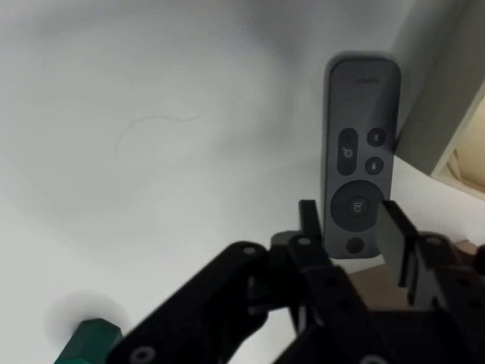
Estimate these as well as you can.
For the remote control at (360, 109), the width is 0.05 metres.
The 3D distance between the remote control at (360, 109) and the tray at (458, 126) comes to 0.07 metres.
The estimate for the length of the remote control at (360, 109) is 0.14 metres.
